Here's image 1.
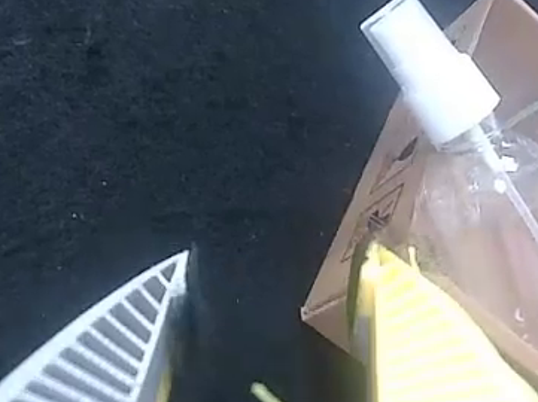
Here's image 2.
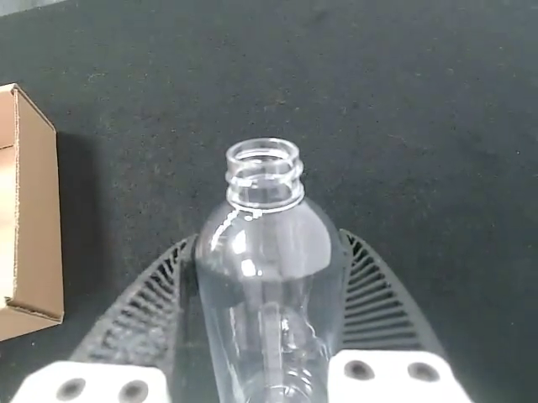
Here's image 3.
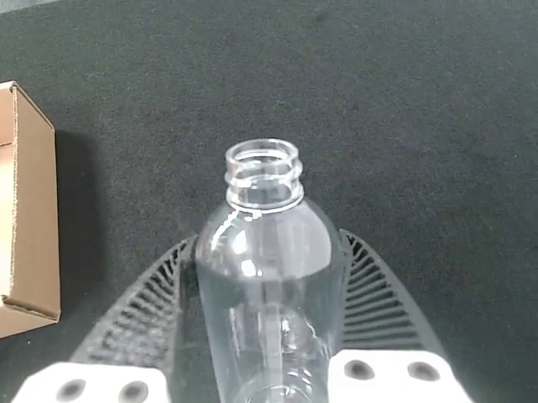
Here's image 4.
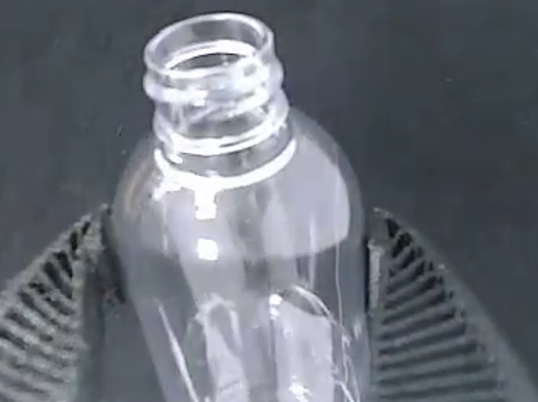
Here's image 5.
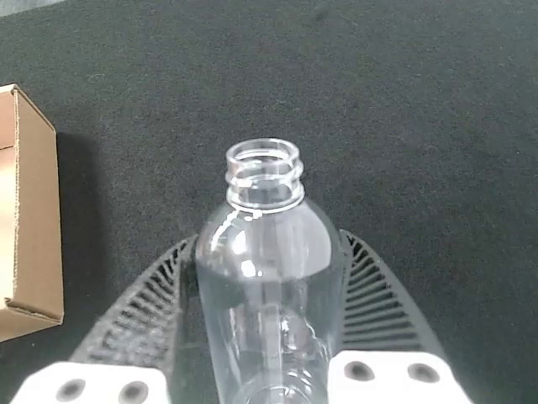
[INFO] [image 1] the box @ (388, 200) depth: 209mm
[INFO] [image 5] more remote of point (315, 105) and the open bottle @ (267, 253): point (315, 105)
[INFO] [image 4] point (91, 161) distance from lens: 222mm
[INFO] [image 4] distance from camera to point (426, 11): 234mm
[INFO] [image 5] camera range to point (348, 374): 80mm
